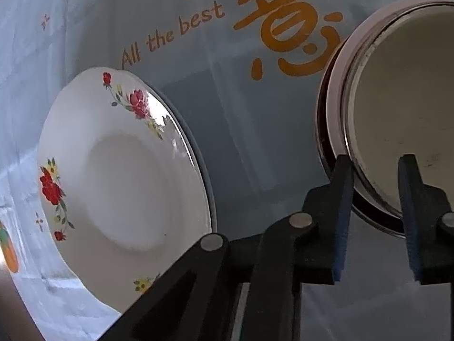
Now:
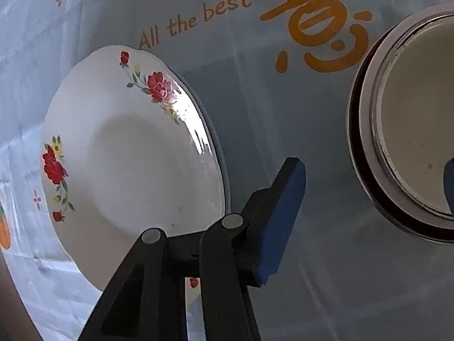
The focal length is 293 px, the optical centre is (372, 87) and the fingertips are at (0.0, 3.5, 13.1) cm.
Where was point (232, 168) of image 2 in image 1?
[214, 178]
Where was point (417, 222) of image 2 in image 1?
[394, 219]
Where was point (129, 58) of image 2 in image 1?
[111, 78]
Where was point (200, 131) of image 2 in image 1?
[181, 144]
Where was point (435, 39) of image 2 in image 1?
[408, 32]
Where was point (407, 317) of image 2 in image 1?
[398, 313]
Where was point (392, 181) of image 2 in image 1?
[362, 180]
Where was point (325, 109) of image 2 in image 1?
[300, 113]
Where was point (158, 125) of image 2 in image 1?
[145, 141]
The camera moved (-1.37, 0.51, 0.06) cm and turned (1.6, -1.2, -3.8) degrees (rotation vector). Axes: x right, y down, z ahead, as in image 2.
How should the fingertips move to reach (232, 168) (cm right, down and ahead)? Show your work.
Same point in image 1: (214, 178)
Lens distortion: too large to triangulate
Depth by eye: about 17.5 cm
Right of the camera: about -9.3 cm
Down from the camera: about 5.4 cm
From the fingertips = (right, down, depth) - fingertips = (-9.3, 5.4, 17.5) - (0.0, 3.5, 13.1) = (-9.3, 1.9, 4.4) cm
Between the fingers? no
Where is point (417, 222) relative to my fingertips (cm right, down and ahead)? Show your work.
Same point in image 1: (394, 219)
Lens distortion: too large to triangulate
Depth by eye: about 12.9 cm
Right of the camera: about 2.2 cm
Down from the camera: about 6.4 cm
From the fingertips = (right, down, depth) - fingertips = (2.2, 6.4, 12.9) - (0.0, 3.5, 13.1) = (2.2, 2.9, -0.2) cm
Between the fingers? no
